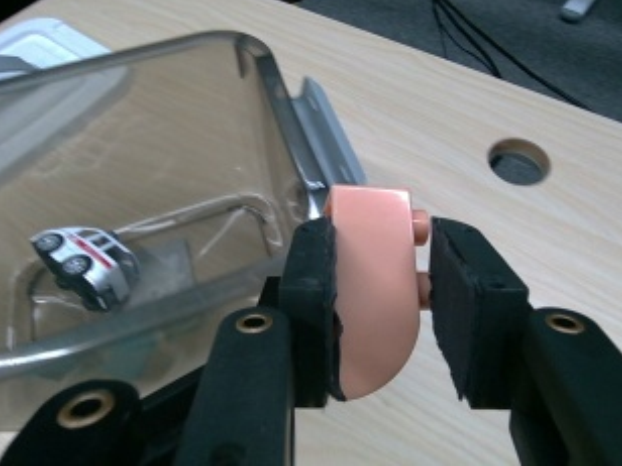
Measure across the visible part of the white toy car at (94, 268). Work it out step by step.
True size ~ 6.3 cm
Edges: (55, 229), (127, 300)
Size in the image = sqrt((127 - 55)**2 + (300 - 229)**2) = 101 px
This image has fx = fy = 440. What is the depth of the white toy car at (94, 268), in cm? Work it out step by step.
Distance from the camera = focal length * true size / size in the image = 440 * 6.3 / 101 = 27.4 cm
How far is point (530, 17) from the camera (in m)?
1.467
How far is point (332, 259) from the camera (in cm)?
8.8
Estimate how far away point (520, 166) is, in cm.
36.1
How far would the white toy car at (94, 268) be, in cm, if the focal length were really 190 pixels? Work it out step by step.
Distance from the camera = focal length * true size / size in the image = 190 * 6.3 / 101 = 11.9 cm
